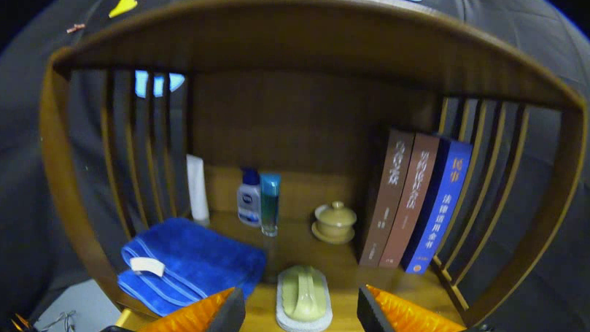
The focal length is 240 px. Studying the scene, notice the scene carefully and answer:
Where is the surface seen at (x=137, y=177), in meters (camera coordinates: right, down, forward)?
(-0.247, 0.011, 0.317)

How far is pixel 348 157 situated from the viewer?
477mm

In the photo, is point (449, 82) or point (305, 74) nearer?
point (449, 82)

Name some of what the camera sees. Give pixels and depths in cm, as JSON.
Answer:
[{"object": "pale green scrubbing brush", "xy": [304, 297], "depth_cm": 24.6}, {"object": "folded blue towel", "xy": [189, 264], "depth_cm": 27.1}, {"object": "saucer", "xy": [332, 241], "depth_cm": 43.2}, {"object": "white tube", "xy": [197, 187], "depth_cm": 44.0}]

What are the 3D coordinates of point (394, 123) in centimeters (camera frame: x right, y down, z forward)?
(19.8, -10.4, 45.0)

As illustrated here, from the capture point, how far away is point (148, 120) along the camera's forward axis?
333mm

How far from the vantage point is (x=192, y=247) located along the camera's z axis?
30.3cm

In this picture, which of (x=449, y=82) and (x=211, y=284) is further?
(x=449, y=82)

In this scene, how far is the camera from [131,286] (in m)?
0.23

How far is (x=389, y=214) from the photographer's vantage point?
1.107 ft

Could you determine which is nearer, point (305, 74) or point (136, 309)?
point (136, 309)

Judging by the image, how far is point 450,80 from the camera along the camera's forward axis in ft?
0.88

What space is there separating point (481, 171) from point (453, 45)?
0.24m

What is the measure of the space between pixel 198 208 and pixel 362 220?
12.98 inches

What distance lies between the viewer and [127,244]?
0.855 feet

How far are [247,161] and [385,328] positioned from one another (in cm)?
45.3

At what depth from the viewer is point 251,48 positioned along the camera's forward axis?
25.6cm

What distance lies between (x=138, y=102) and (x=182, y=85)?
0.14 metres
